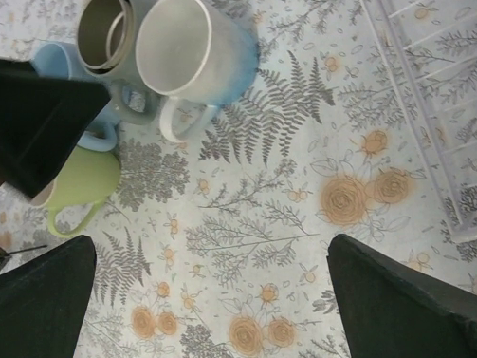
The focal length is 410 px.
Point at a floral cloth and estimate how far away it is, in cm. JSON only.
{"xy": [213, 340], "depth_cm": 44.3}
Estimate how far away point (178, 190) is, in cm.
46.9
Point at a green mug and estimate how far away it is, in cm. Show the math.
Position in the image: (84, 181)
Endpoints: (47, 226), (108, 153)
Span in pixels = √((108 − 47)² + (226 − 153)²) = 95 px
Physical span ≈ 11.0 cm
Distance from the camera = focal length × physical span ÷ span in pixels = 410 × 11.0 ÷ 95 = 47.5 cm
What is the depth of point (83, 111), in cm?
24.5
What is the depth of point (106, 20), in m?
0.438
